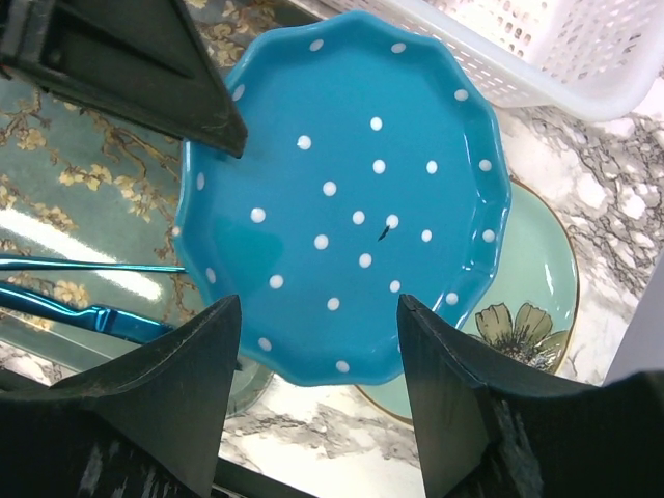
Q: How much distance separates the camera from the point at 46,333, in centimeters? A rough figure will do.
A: 29 centimeters
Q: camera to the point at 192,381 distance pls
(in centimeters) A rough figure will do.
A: 10 centimeters
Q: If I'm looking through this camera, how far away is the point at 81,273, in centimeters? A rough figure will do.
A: 29 centimeters
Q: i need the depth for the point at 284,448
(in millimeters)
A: 321 millimeters
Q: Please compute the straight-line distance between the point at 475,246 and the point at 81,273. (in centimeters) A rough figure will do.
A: 28 centimeters
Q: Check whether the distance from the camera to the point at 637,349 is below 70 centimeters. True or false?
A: True
